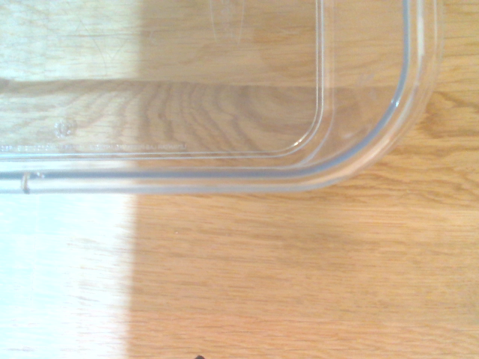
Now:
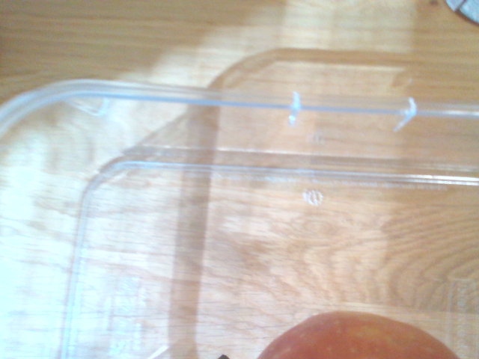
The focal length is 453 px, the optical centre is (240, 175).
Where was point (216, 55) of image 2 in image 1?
out of view
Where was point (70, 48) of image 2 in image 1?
out of view
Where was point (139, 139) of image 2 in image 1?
out of view
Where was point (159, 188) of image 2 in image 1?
out of view
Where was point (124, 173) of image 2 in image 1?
out of view
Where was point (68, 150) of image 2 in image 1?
out of view
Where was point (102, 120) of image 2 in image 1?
out of view
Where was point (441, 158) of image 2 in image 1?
out of view
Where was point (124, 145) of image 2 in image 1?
out of view
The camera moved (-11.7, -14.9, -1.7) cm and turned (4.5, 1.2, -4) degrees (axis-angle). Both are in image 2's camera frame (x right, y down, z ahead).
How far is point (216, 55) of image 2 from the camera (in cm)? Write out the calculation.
In image 1: out of view, so can't triangulate
Estimated depth ≈ 29.9 cm
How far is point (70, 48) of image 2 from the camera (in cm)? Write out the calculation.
In image 1: out of view, so can't triangulate
Estimated depth ≈ 30.0 cm
